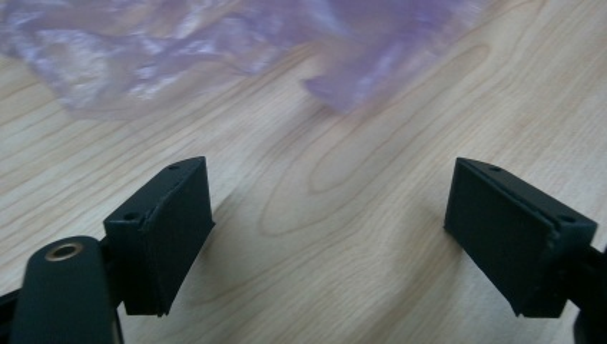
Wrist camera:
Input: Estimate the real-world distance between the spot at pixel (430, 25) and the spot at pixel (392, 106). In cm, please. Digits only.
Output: 5.2
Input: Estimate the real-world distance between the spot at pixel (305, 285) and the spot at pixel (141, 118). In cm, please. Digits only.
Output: 9.0
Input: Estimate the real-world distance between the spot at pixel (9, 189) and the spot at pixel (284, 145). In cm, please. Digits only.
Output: 9.8
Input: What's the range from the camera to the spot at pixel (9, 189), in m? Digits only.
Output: 0.109
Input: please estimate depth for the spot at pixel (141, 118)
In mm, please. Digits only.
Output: 122
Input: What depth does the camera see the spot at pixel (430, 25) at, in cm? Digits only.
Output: 14.2
